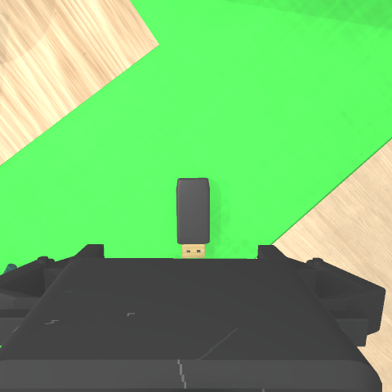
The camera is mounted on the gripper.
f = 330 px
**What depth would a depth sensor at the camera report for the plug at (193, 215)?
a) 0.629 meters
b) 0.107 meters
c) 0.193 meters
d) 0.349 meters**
c

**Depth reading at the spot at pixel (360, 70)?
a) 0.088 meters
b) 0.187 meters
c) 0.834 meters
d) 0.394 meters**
b

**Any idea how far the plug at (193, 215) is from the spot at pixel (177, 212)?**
0.009 meters

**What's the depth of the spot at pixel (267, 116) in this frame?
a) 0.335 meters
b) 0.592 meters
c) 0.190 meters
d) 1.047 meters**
c

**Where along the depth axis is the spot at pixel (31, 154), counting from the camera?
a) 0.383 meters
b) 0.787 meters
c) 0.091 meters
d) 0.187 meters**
d

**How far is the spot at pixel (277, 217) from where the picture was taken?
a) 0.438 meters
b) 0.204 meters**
b

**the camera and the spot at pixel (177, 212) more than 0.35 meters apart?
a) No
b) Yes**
a

